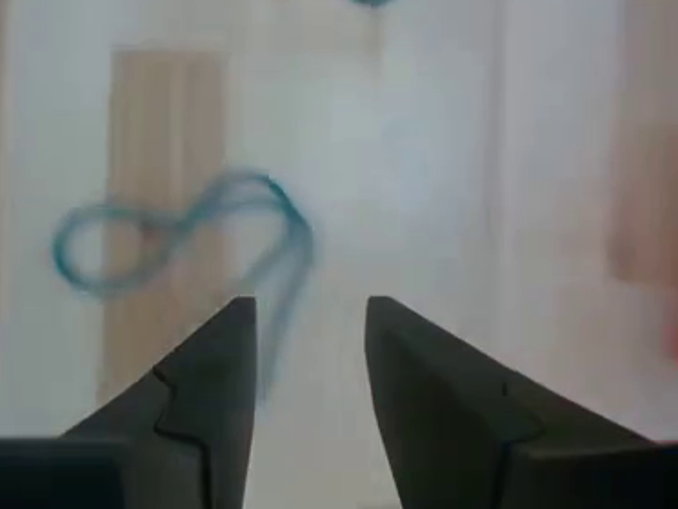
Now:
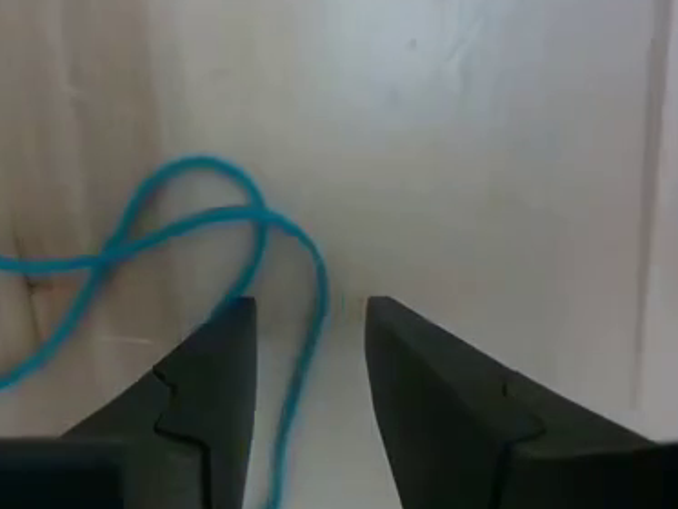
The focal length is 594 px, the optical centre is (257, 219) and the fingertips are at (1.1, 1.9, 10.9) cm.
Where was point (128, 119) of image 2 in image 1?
[211, 144]
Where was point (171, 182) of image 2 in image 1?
[234, 184]
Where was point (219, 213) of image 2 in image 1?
[257, 201]
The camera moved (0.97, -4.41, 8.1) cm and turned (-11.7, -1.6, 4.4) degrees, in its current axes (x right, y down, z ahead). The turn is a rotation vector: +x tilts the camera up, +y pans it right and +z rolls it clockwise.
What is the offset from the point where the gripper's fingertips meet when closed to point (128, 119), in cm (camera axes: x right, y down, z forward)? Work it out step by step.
Match in image 1: (211, 144)
Lens distortion: small
Without the rotation = (211, 144) rotated by (11.7, 1.6, -4.4) degrees = (215, 19)
Shift in y = 19 - 119 = -100 px
Pixels from centre = 19 - 219 = -200 px
Depth = (focal length × move down - pixels from centre × move ahead) / shift = (594 × (-4.41) - (-200) × 8.1) / (-100) = (-2619.54 - (-1620)) / (-100) = -999.54 / (-100) = 10.0 cm
Right of the camera = (x - centre x) × depth / focal length = (128 - 257) × 10.0 / 594 = -2.2 cm
Down from the camera = (y - centre y) × depth / focal length = (119 - 219) × 10.0 / 594 = -1.7 cm
Offset = (right, down, depth) - fingertips = (-2.2, -1.7, 10.0) - (1.1, 1.9, 10.9) = (-3.3, -3.6, -0.9) cm
Between the fingers? no
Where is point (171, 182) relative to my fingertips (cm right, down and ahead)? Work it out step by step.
Match in image 1: (234, 184)
Lens distortion: small
Without the rotation = (234, 184) rotated by (11.7, 1.6, -4.4) degrees = (243, 61)
Shift in y = 61 - 182 = -121 px
Pixels from centre = 61 - 219 = -158 px
Depth = (focal length × move down - pixels from centre × move ahead) / shift = (594 × (-4.41) - (-158) × 8.1) / (-121) = (-2619.54 - (-1279.8)) / (-121) = -1339.74 / (-121) = 11.1 cm
Right of the camera = (x - centre x) × depth / focal length = (171 - 257) × 11.1 / 594 = -1.6 cm
Down from the camera = (y - centre y) × depth / focal length = (182 - 219) × 11.1 / 594 = -0.7 cm
Offset = (right, down, depth) - fingertips = (-1.6, -0.7, 11.1) - (1.1, 1.9, 10.9) = (-2.7, -2.6, 0.2) cm
Between the fingers? no
